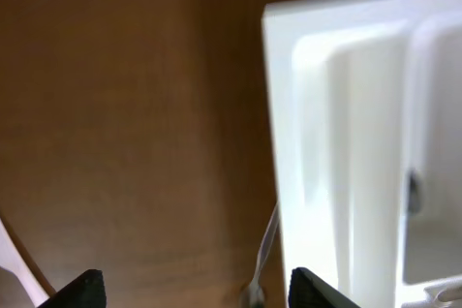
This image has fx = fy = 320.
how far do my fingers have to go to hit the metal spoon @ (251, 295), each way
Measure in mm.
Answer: 50 to the right, 166 down, 149 forward
